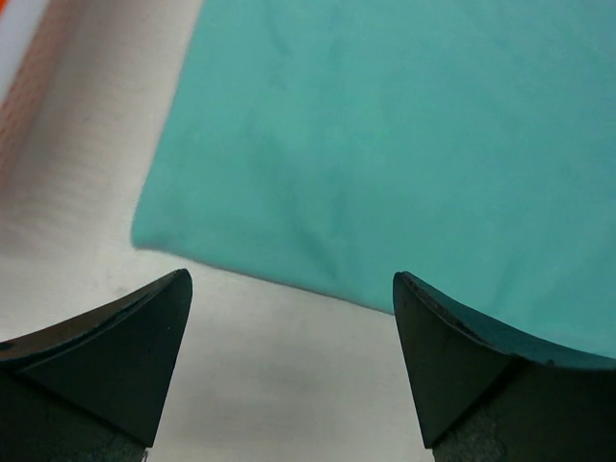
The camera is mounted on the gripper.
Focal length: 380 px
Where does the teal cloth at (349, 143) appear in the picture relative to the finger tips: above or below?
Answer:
above
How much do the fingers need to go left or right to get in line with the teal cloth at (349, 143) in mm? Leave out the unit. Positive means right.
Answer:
38
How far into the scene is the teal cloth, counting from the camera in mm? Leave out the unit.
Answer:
309
